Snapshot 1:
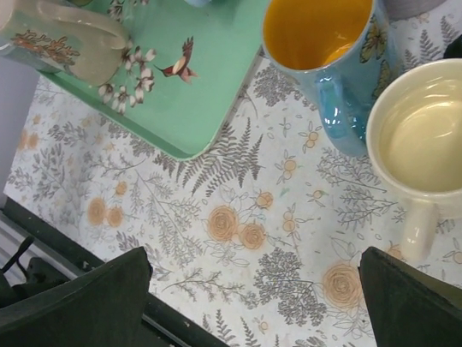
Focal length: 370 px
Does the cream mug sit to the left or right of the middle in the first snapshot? right
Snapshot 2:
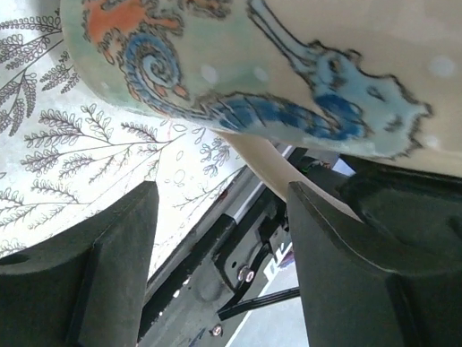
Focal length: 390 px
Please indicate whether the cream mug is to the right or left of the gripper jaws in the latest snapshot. right
